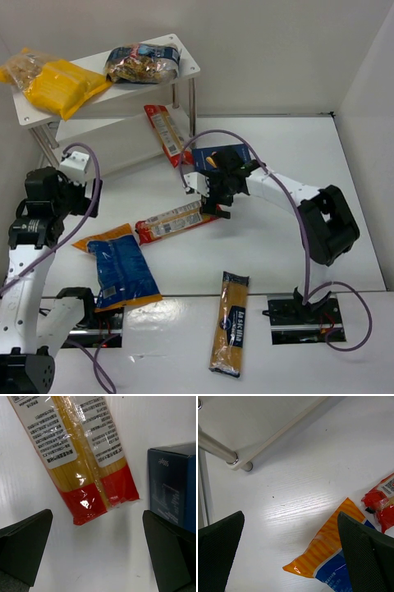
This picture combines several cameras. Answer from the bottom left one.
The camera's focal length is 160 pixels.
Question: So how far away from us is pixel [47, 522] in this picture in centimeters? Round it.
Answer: 14

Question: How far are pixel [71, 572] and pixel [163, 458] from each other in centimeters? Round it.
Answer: 20

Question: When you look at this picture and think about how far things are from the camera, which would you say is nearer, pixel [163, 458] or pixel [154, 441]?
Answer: pixel [163, 458]

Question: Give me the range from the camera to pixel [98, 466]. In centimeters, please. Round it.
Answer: 16

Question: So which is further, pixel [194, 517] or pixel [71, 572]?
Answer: pixel [71, 572]

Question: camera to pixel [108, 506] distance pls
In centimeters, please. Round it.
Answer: 18

